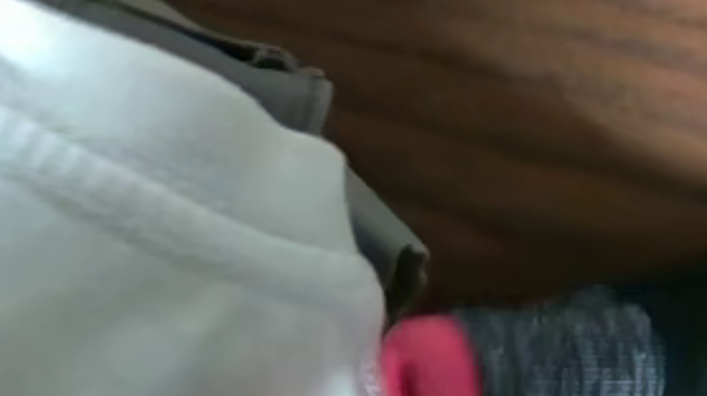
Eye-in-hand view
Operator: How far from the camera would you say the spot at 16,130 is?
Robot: 9.0 cm
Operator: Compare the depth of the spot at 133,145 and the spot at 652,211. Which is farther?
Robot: The spot at 652,211
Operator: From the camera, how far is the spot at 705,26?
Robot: 19.1 cm
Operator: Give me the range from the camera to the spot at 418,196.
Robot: 18.8 cm
